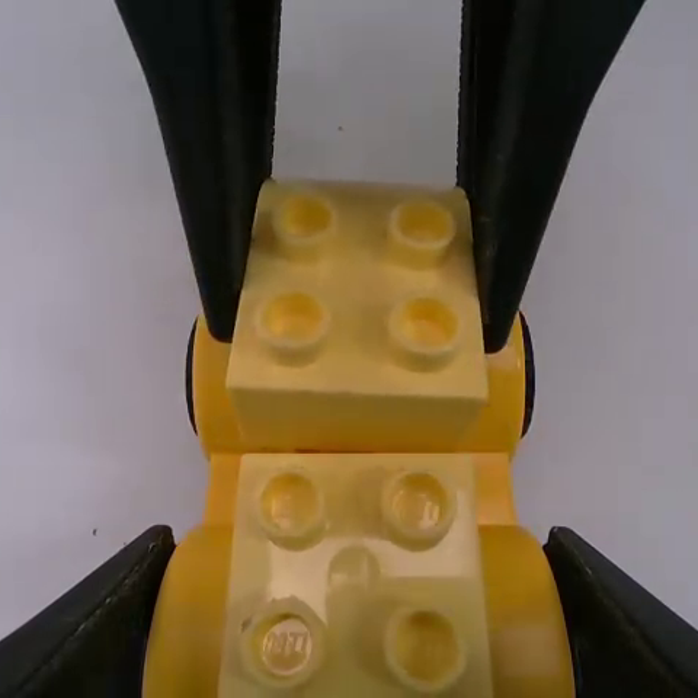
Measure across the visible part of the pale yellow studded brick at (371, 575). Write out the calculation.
True span ≈ 3.2 cm
Edge pixels: (229, 575), (483, 575)
Span in the image = 483 - 229 = 254 px
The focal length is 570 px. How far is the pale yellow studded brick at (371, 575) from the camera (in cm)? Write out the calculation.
Depth = focal length * true span / span in the image = 570 * 3.2 / 254 = 7.2 cm
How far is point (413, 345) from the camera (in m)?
0.073
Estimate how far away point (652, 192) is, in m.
0.148
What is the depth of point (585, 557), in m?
0.079
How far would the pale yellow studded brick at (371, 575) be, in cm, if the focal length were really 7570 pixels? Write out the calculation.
Depth = focal length * true span / span in the image = 7570 * 3.2 / 254 = 95.4 cm
